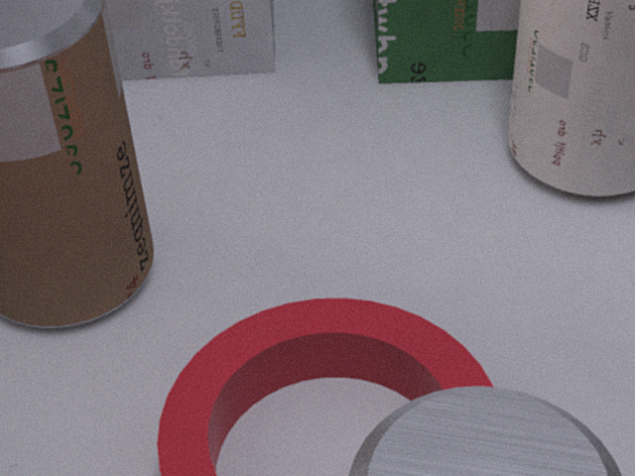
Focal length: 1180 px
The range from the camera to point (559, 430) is 22.5 cm.
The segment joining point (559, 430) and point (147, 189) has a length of 28.3 cm.
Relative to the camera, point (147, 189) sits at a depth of 47.8 cm.
